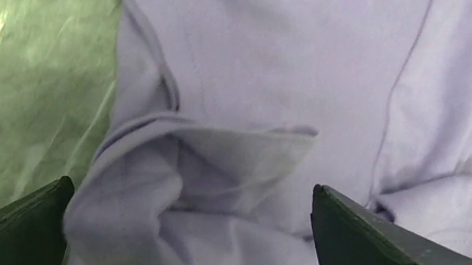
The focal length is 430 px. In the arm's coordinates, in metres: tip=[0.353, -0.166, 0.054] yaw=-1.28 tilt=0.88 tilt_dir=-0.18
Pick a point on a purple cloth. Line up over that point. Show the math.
Purple cloth: pixel (313, 23)
Going straight down, the gripper lands at: (186, 190)
Gap right in the picture ≈ 0.073 m
Gap up in the picture ≈ 0.066 m
Picture right, in the arm's axes = (cos(yaw), sin(yaw)) = (cos(-1.28), sin(-1.28)) = (0.287, -0.958)
Picture up, in the arm's axes = (-sin(yaw), cos(yaw)) = (0.958, 0.287)
Move = gap right * picture right + gap up * picture up = 0.073 * (0.287, -0.958) + 0.066 * (0.958, 0.287) = (0.084, -0.051) m
New position = tip + move = (0.353, -0.166) + (0.084, -0.051) = (0.437, -0.217) m
Length of the move = sqrt(0.084^2 + (-0.051)^2) = 0.098 m
Lined up to begin with (within 0.02 m)? 0.098 >= 0.02, so no
